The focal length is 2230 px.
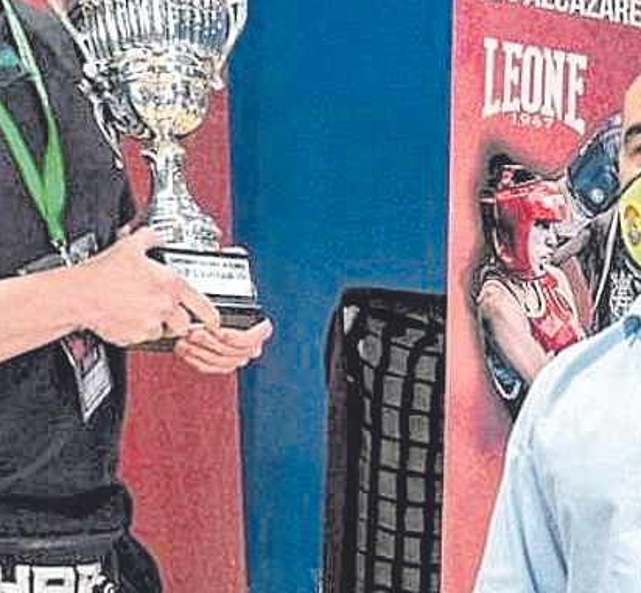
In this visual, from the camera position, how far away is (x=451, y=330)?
2.67 meters

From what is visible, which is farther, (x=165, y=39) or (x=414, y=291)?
(x=414, y=291)

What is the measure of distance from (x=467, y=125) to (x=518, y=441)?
1.68ft

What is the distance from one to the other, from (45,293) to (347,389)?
2.34 ft

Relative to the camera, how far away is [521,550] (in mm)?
2254

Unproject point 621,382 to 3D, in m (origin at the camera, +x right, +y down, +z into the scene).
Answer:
(0.31, 0.09, 2.26)

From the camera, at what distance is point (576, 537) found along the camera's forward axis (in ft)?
7.26

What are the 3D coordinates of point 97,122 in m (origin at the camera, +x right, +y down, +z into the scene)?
(-0.23, -0.18, 2.33)

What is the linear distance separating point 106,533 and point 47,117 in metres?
0.43

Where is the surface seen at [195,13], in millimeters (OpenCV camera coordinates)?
(-134, -303, 2396)

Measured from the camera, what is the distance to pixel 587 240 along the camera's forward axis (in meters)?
2.84

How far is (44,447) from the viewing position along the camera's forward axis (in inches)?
89.2

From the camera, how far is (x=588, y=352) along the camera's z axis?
7.62 ft

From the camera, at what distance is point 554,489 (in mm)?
2234

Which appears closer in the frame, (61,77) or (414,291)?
(61,77)

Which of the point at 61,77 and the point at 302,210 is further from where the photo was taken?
the point at 302,210

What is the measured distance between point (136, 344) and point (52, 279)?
0.42 feet

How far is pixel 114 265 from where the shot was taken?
231 cm

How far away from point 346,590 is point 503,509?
2.05 ft

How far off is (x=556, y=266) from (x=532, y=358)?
12 cm

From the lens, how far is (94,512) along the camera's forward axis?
2.31 m
